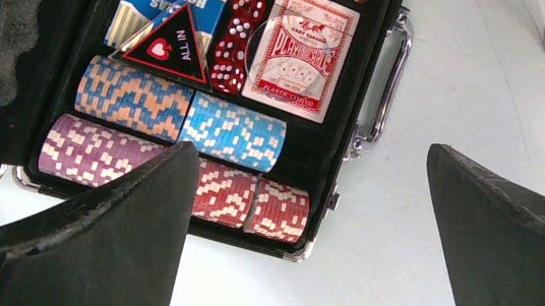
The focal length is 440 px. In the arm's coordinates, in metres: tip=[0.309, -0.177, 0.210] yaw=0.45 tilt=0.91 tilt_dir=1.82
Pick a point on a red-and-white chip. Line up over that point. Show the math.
Red-and-white chip: pixel (278, 220)
Going straight down, the gripper lands at: (256, 125)
Gap right in the picture: about 0.016 m
Gap up in the picture: about -0.066 m
Picture right, in the arm's axes = (cos(yaw), sin(yaw)) = (cos(0.45), sin(0.45)) = (0.900, 0.435)
Picture up, in the arm's axes = (-sin(yaw), cos(yaw)) = (-0.435, 0.900)
Move = gap right * picture right + gap up * picture up = 0.016 * (0.900, 0.435) + (-0.066) * (-0.435, 0.900) = (0.043, -0.052) m
Target = tip + move = (0.309, -0.177) + (0.043, -0.052) = (0.352, -0.229) m
Length of the move = sqrt(0.043^2 + (-0.052)^2) = 0.067 m
Lined up before moving (within 0.02 m)? 0.067 >= 0.02, so no
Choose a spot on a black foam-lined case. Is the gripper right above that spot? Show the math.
Black foam-lined case: pixel (73, 16)
Going straight down, the gripper lands at: (256, 125)
Gap right in the picture: about -0.115 m
Gap up in the picture: about 0.071 m
Picture right, in the arm's axes = (cos(yaw), sin(yaw)) = (cos(0.45), sin(0.45)) = (0.900, 0.435)
Picture up, in the arm's axes = (-sin(yaw), cos(yaw)) = (-0.435, 0.900)
Move = gap right * picture right + gap up * picture up = -0.115 * (0.900, 0.435) + 0.071 * (-0.435, 0.900) = (-0.134, 0.014) m
Target = tip + move = (0.309, -0.177) + (-0.134, 0.014) = (0.175, -0.163) m
Length of the move = sqrt((-0.134)^2 + 0.014^2) = 0.135 m
Lined up (within 0.02 m)? 0.135 >= 0.02, so no
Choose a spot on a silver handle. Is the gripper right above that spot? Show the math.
Silver handle: pixel (364, 139)
Going straight down, the gripper lands at: (256, 125)
Gap right in the picture: about 0.088 m
Gap up in the picture: about -0.014 m
Picture right, in the arm's axes = (cos(yaw), sin(yaw)) = (cos(0.45), sin(0.45)) = (0.900, 0.435)
Picture up, in the arm's axes = (-sin(yaw), cos(yaw)) = (-0.435, 0.900)
Move = gap right * picture right + gap up * picture up = 0.088 * (0.900, 0.435) + (-0.014) * (-0.435, 0.900) = (0.085, 0.026) m
Target = tip + move = (0.309, -0.177) + (0.085, 0.026) = (0.394, -0.151) m
Length of the move = sqrt(0.085^2 + 0.026^2) = 0.089 m
Lined up (within 0.02 m)? 0.089 >= 0.02, so no
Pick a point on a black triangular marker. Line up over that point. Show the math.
Black triangular marker: pixel (164, 52)
Going straight down, the gripper lands at: (256, 125)
Gap right in the picture: about -0.060 m
Gap up in the picture: about 0.050 m
Picture right, in the arm's axes = (cos(yaw), sin(yaw)) = (cos(0.45), sin(0.45)) = (0.900, 0.435)
Picture up, in the arm's axes = (-sin(yaw), cos(yaw)) = (-0.435, 0.900)
Move = gap right * picture right + gap up * picture up = -0.060 * (0.900, 0.435) + 0.050 * (-0.435, 0.900) = (-0.076, 0.019) m
Target = tip + move = (0.309, -0.177) + (-0.076, 0.019) = (0.233, -0.158) m
Length of the move = sqrt((-0.076)^2 + 0.019^2) = 0.078 m
Lined up before moving (within 0.02 m)? 0.078 >= 0.02, so no
